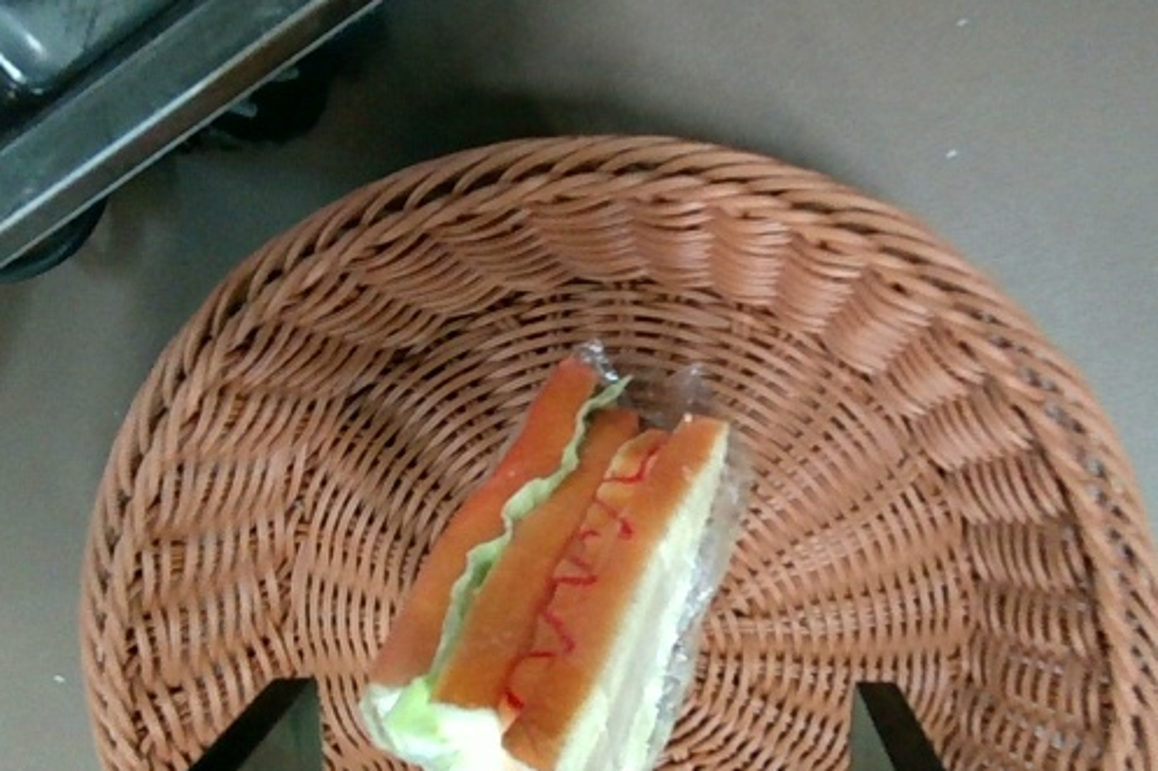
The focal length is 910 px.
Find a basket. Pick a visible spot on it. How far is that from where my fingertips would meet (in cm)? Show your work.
Where the fingertips would meet: at (594, 698), depth ≈ 16.3 cm
Basket: at (935, 536), depth ≈ 26.9 cm
Forward = object depth − fingertip depth = 26.9 − 16.3 = 10.6 cm
Right of the fingertips ≈ 9.4 cm
Down from the fingertips ≈ -1.4 cm
Total distance = √(forward² + right² + down²) = √(10.6² + 9.4² + (-1.4)²) = 14.2 cm
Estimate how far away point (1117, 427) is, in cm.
27.4
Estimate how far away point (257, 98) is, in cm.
24.5
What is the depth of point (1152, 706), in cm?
23.0
